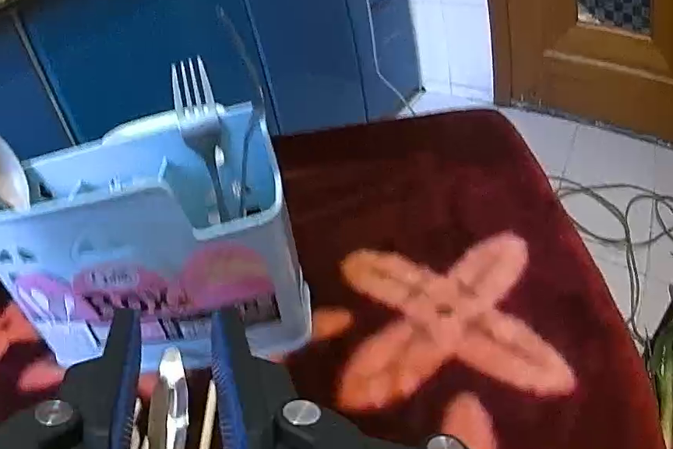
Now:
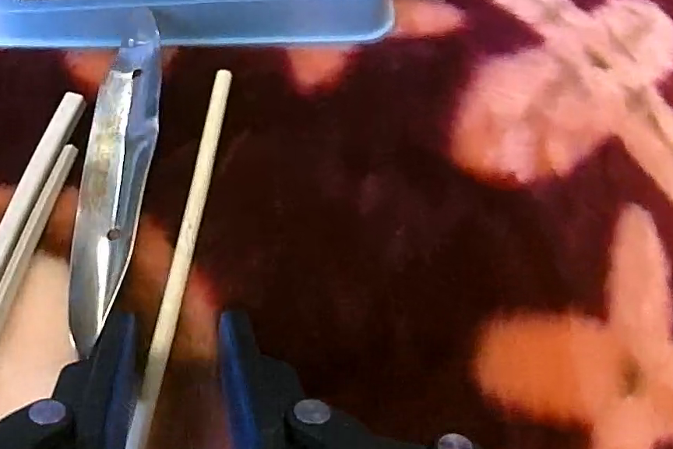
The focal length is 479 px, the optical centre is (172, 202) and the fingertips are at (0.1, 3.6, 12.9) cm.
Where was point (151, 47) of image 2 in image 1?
[176, 371]
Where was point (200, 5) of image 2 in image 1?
[200, 342]
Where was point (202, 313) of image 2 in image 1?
out of view
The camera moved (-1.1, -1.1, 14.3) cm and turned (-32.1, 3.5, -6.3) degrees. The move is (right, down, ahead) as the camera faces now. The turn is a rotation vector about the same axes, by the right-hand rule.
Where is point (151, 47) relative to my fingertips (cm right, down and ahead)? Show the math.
Match in image 1: (176, 371)
Lens distortion: too large to triangulate
Depth ~ 15.5 cm
Right of the camera ~ -0.7 cm
Down from the camera ~ -5.2 cm
Offset = (right, down, depth) - fingertips = (-0.7, -5.2, 15.5) - (0.1, 3.6, 12.9) = (-0.8, -8.8, 2.6) cm
Is that point where the fingertips would close? no
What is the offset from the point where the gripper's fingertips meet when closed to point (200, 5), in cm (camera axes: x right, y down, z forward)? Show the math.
Match in image 1: (200, 342)
Lens distortion: too large to triangulate
Depth ~ 15.3 cm
Right of the camera ~ 1.0 cm
Down from the camera ~ -6.7 cm
Offset = (right, down, depth) - fingertips = (1.0, -6.7, 15.3) - (0.1, 3.6, 12.9) = (0.9, -10.3, 2.4) cm
Is that point where the fingertips would close? no
